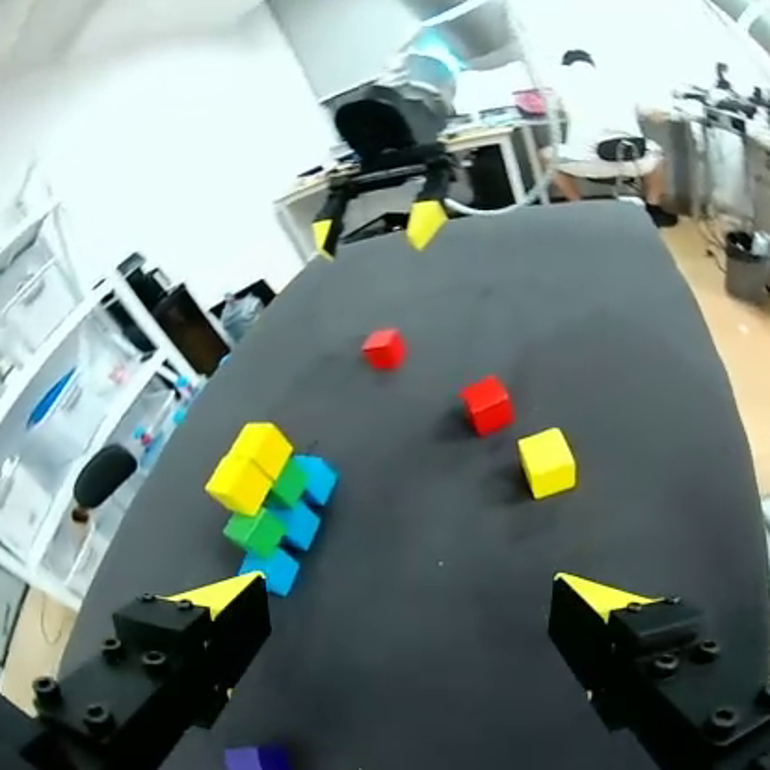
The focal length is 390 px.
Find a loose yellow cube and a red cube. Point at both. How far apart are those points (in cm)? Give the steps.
Loose yellow cube: at (549, 460), depth ≈ 23.9 cm
Red cube: at (488, 406), depth ≈ 29.1 cm
Gap in the image plane ≈ 4.8 cm
Depth gap = 29.1 - 23.9 = 5.2 cm
Total distance = sqrt(gap in the image plane^2 + depth gap^2) = sqrt(4.8^2 + 5.2^2) = 7.1 cm
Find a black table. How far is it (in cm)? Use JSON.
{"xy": [610, 317], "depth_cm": 34.7}
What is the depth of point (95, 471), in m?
0.99
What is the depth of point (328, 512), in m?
0.32
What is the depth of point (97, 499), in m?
1.01
